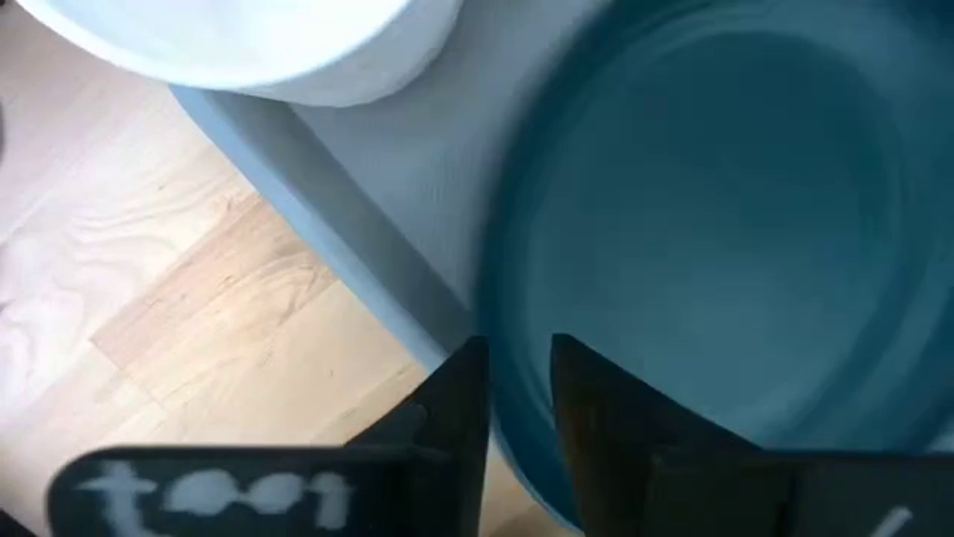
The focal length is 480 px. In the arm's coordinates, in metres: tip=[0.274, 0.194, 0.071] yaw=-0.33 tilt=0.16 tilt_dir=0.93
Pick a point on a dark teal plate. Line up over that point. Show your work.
Dark teal plate: at (720, 231)
Spot straight below the gripper: (500, 293)
Gap right in the picture ≈ 0.077 m
Gap up in the picture ≈ 0.021 m
Picture right, in the arm's axes = (cos(yaw), sin(yaw)) = (cos(-0.33), sin(-0.33)) = (0.946, -0.324)
Picture up, in the arm's axes = (-sin(yaw), cos(yaw)) = (0.324, 0.946)
Move = gap right × picture right + gap up × picture up = 0.077 × (0.946, -0.324) + 0.021 × (0.324, 0.946) = (0.080, -0.005) m
Target = tip + move = (0.274, 0.194) + (0.080, -0.005) = (0.354, 0.189) m
Distance to move = √(0.080² + (-0.005)²) = 0.080 m
Lined up to begin with (within 0.02 m)? 0.080 ≥ 0.02, so no
